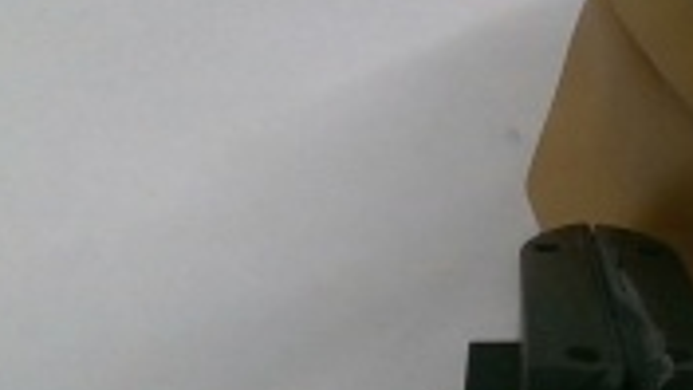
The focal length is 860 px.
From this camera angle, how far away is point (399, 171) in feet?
0.52

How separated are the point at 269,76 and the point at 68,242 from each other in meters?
0.05

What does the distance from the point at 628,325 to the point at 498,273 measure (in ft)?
0.20

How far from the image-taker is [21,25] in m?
0.20

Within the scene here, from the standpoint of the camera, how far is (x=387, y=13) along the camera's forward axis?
18.0 cm

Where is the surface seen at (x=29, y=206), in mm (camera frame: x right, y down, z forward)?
(-55, 3, 169)

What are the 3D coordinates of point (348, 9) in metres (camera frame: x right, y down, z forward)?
(0.002, -0.037, 0.183)

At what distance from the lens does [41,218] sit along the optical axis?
0.17 metres

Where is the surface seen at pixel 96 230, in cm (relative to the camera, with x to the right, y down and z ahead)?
(-4.3, 0.7, 16.3)

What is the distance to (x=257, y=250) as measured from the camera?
155 mm

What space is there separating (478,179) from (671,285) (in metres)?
0.07

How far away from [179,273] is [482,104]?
0.205 feet

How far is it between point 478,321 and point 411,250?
1.8 centimetres

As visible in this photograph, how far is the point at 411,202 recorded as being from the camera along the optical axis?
154 mm

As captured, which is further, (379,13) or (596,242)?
(379,13)

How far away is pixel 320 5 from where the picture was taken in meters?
0.18

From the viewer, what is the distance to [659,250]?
0.309 ft

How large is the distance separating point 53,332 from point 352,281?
0.05 m

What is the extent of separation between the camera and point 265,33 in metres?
0.18
